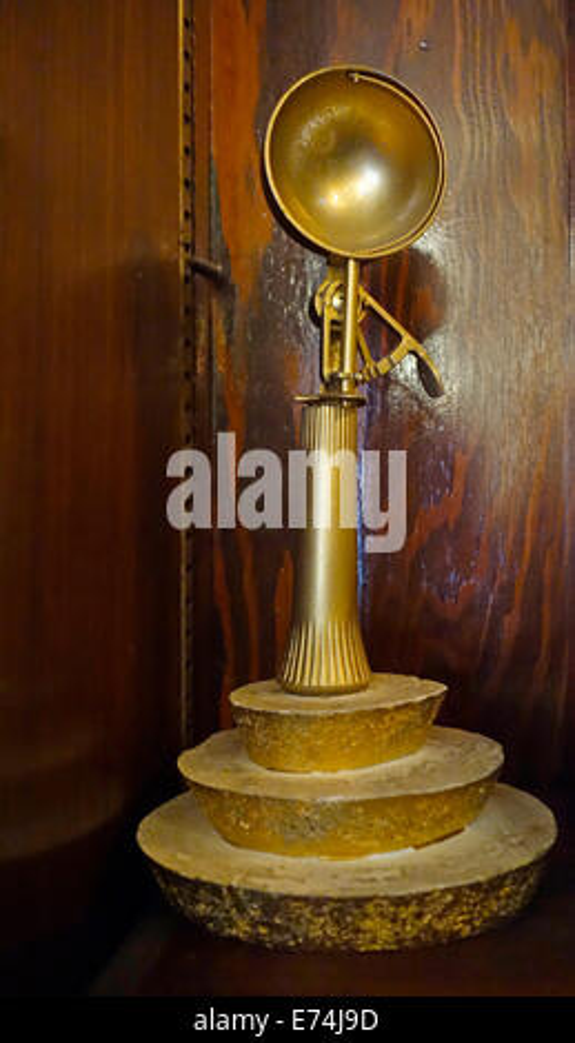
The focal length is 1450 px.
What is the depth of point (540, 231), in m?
0.559
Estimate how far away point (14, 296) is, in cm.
38.1
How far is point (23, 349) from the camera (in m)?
0.386
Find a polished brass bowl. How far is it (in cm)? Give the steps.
Position in the image: (354, 163)
Edges: (309, 76), (398, 249)
Apparent size = sqrt((398 - 309)**2 + (249 - 76)**2) = 195 px
Physical size ~ 6.4 cm
Distance = focal length * physical size / apparent size = 1450 * 6.4 / 195 = 47.6 cm
